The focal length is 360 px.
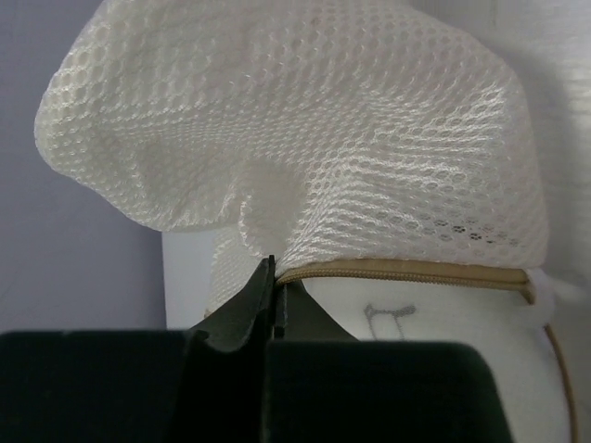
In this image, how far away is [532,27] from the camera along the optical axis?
0.420 feet

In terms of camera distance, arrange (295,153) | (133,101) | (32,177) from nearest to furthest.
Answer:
1. (133,101)
2. (295,153)
3. (32,177)

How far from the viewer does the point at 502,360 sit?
0.150 m

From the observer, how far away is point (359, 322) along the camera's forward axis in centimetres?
21.2

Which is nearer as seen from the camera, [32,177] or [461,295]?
[461,295]

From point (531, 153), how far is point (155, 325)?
534mm

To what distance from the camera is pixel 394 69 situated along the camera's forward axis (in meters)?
0.119

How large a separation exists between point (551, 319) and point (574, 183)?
0.051 meters

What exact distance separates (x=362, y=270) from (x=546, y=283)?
0.237ft

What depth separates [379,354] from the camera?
1.26 inches

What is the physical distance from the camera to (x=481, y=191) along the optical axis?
118 mm

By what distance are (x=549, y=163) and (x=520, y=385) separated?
89 mm

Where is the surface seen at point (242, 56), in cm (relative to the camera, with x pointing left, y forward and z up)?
(1.6, 11.3, 5.1)

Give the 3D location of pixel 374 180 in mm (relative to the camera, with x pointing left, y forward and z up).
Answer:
(-28, 130, 15)

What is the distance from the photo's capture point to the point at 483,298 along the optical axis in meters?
0.153

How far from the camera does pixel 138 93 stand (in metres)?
0.114

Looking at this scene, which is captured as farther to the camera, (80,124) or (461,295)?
(461,295)

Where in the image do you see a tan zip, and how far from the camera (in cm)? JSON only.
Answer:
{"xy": [407, 273], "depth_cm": 11.8}
